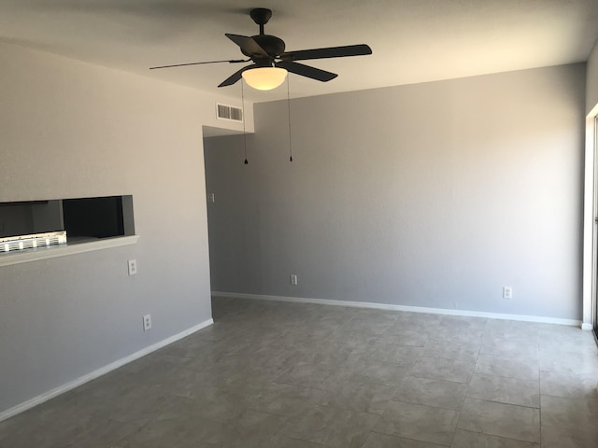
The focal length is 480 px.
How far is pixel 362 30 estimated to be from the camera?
9.95ft

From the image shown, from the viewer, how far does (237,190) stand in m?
5.97

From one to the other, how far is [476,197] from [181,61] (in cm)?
306

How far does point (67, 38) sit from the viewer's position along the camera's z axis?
3.01 meters

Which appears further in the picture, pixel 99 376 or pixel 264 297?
pixel 264 297

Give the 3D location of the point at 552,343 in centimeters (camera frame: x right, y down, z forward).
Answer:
(215, 102, 404)

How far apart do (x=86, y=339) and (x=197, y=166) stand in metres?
1.93

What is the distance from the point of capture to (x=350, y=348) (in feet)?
13.5

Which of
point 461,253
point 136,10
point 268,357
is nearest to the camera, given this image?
point 136,10

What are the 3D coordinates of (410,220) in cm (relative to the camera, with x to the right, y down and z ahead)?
(119, -3, 509)

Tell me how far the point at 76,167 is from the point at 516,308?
164 inches

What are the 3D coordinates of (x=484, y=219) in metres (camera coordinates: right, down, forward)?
(1.85, -0.04, 4.75)

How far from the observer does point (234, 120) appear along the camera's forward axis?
17.9 feet

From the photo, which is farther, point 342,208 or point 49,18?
point 342,208

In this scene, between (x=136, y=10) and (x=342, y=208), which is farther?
(x=342, y=208)

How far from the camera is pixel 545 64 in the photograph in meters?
4.30

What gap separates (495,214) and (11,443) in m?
4.31

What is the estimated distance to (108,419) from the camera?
300cm

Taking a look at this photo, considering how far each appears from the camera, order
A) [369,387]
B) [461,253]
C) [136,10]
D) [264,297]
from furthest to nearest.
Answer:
[264,297], [461,253], [369,387], [136,10]

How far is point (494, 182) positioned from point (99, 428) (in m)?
3.96

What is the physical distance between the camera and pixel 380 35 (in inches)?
124

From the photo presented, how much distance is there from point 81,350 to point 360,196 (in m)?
3.15

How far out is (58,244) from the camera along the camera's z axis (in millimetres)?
3486
